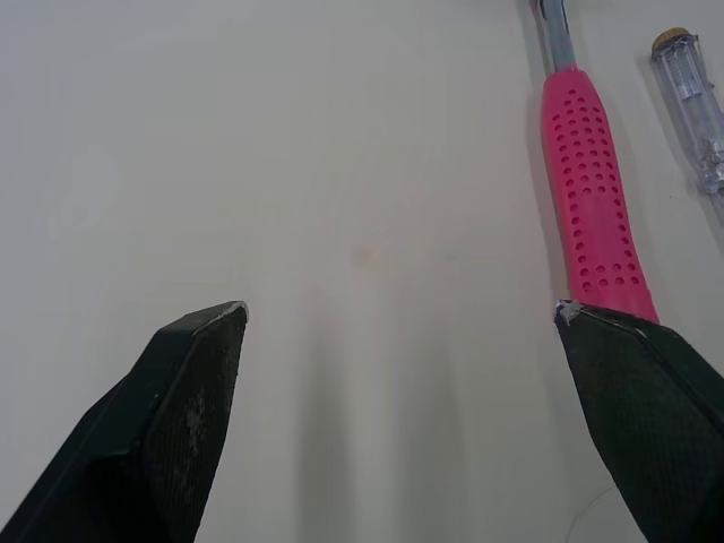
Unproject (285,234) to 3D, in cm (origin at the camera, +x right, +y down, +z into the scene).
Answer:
(-3.1, -1.5, 17.6)

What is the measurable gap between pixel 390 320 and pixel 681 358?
0.100 metres

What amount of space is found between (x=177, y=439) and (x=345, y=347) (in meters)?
0.096

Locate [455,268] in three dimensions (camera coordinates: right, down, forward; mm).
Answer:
(33, -2, 163)

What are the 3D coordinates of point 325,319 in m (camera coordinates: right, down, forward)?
(-0.014, 0.017, 0.162)

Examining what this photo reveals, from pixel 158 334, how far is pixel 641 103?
19.8 centimetres

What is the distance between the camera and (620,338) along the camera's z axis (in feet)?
0.250

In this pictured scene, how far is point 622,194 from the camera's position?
0.513ft

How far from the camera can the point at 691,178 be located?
166 millimetres

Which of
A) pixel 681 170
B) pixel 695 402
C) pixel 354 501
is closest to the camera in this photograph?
pixel 695 402

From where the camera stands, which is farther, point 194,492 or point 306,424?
point 306,424

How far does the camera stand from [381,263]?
6.58 inches

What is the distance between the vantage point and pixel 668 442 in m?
0.065

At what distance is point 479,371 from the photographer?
15.0cm

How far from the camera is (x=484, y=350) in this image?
152 millimetres

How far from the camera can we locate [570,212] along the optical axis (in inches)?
6.25

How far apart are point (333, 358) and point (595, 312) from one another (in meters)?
0.092

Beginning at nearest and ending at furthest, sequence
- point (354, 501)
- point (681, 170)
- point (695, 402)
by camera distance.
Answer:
point (695, 402) < point (354, 501) < point (681, 170)

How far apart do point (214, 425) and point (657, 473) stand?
0.072m

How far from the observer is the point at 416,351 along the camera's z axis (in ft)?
0.506

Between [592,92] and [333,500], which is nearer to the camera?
[333,500]

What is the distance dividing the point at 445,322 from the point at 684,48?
0.494ft

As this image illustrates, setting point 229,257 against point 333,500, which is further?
point 229,257
